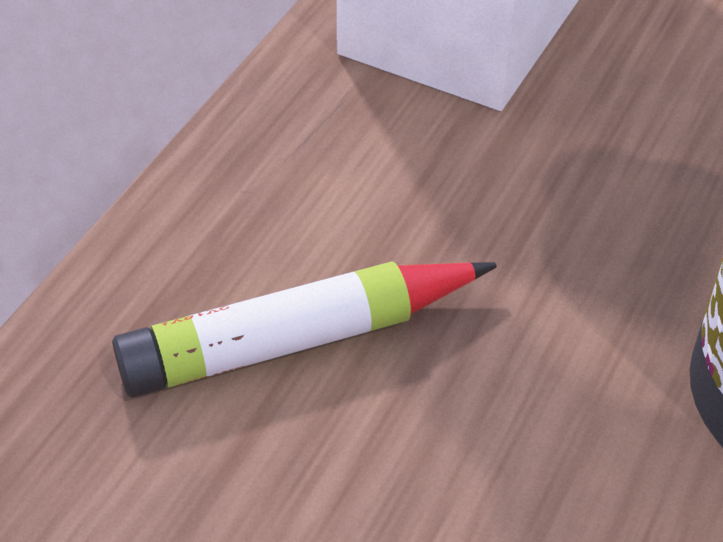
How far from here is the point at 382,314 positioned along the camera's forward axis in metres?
0.32

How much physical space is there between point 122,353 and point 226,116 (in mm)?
103

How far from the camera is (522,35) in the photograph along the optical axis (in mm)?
378

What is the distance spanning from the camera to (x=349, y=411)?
31.7 centimetres

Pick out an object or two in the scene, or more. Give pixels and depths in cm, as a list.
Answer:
- marker (282, 322): 31.7 cm

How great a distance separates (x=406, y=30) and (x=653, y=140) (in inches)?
3.11

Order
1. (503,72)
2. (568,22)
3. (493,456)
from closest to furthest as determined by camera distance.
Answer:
(493,456)
(503,72)
(568,22)

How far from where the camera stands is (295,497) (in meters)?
0.30

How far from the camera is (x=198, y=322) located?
0.32 meters

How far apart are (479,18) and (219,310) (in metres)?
0.12

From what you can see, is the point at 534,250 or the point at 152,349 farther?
the point at 534,250

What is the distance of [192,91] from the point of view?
114.0cm

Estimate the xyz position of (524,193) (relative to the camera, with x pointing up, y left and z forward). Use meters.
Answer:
(0.022, -0.046, 0.367)

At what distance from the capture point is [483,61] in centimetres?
37.9

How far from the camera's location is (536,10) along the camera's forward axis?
383mm

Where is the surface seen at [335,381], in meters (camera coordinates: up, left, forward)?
(-0.027, 0.006, 0.323)

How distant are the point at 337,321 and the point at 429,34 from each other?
0.343ft

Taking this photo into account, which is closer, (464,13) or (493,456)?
(493,456)
